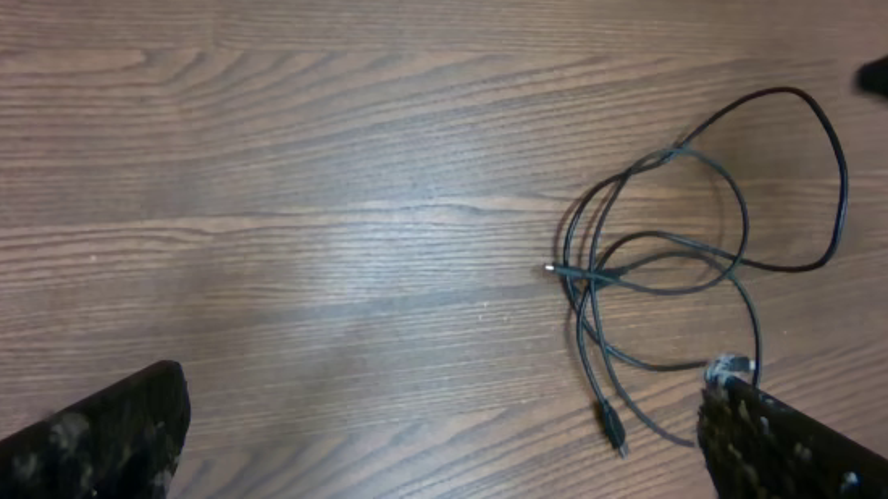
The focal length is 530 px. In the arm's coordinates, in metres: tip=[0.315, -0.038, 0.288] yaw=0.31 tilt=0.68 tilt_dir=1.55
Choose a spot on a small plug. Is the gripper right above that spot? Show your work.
Small plug: pixel (609, 417)
Going straight down, the gripper lands at: (345, 326)
Gap right in the image ≈ 0.206 m
Gap up in the image ≈ -0.071 m
Image right, in the arm's axes = (cos(yaw), sin(yaw)) = (cos(0.31), sin(0.31)) = (0.952, 0.305)
Image up, in the arm's axes = (-sin(yaw), cos(yaw)) = (-0.305, 0.952)
Move = gap right × image right + gap up × image up = 0.206 × (0.952, 0.305) + (-0.071) × (-0.305, 0.952) = (0.218, -0.005) m
Goal = tip + move = (0.315, -0.038) + (0.218, -0.005) = (0.533, -0.043) m
Length of the move = √(0.218² + (-0.005)²) = 0.218 m
Lined up (within 0.02 m)? 0.218 ≥ 0.02, so no
